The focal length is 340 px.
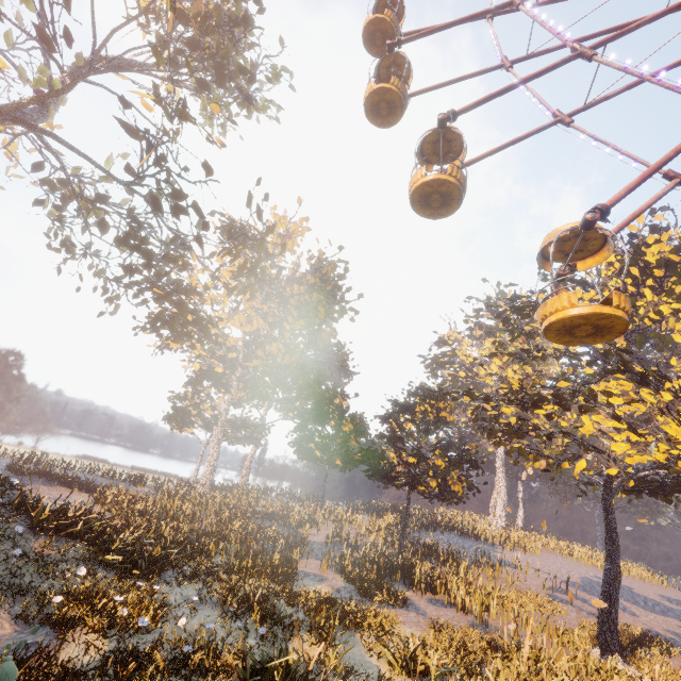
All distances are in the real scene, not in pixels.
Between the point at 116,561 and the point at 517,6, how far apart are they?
24135mm

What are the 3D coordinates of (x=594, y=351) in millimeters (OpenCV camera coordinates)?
(25457, 1121, 34156)

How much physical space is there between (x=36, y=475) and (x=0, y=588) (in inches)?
895

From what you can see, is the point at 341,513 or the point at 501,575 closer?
the point at 501,575

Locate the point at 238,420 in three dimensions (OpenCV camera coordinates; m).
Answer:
(-12.18, 9.63, 40.81)

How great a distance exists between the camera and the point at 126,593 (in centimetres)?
1093

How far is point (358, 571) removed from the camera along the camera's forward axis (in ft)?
60.7

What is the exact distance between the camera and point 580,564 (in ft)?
117

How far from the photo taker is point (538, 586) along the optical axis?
22.5 m

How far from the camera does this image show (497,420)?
799 inches

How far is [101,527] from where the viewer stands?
1274cm

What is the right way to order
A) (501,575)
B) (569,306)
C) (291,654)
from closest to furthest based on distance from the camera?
1. (569,306)
2. (291,654)
3. (501,575)

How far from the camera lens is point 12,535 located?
1074 centimetres

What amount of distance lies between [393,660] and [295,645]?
2951 mm

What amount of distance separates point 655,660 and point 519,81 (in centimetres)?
2458

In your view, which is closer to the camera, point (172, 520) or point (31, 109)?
point (31, 109)

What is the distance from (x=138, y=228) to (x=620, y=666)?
30578mm

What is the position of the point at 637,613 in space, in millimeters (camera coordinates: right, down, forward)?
(18615, 17083, 21312)

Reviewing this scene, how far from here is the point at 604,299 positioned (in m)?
7.41

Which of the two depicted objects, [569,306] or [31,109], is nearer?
[569,306]

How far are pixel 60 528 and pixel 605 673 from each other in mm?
20249

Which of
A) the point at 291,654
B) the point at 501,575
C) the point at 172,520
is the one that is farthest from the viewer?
the point at 501,575

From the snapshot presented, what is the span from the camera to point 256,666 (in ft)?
29.2
